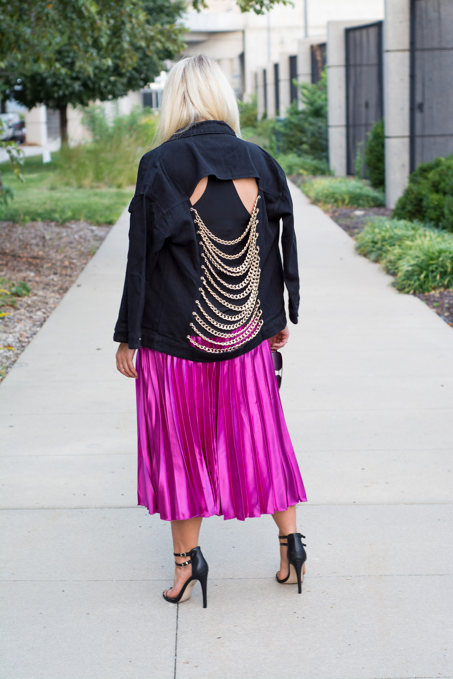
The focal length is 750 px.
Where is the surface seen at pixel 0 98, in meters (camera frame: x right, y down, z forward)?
(-6.76, -7.22, 22.62)

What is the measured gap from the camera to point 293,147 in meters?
19.7

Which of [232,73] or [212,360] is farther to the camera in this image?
[232,73]

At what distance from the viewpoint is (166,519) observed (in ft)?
8.78

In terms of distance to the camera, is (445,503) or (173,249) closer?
(173,249)

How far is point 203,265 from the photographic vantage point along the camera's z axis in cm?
260

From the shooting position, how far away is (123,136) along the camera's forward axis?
18.7 m

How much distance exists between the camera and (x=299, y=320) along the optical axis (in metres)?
6.89

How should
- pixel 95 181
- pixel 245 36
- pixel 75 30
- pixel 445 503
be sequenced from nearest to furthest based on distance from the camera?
pixel 445 503 → pixel 75 30 → pixel 95 181 → pixel 245 36

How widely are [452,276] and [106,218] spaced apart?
6529mm

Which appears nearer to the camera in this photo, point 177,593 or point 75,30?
point 177,593

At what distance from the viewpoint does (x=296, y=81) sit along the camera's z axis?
65.8 feet

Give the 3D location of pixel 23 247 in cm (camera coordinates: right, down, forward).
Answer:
(-274, -124, 1018)

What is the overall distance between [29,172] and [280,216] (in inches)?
806

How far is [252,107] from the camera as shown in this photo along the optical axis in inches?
1519

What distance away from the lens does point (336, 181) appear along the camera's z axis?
1495 centimetres

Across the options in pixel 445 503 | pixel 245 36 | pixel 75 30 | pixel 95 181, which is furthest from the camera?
pixel 245 36

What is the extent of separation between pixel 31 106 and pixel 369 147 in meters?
14.6

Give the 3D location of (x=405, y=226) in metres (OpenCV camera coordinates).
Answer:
(2.24, -1.41, 9.44)

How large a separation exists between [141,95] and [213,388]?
265 ft

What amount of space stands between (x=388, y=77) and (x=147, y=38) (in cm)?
437

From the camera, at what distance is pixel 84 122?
67.9 ft

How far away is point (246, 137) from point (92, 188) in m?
14.3
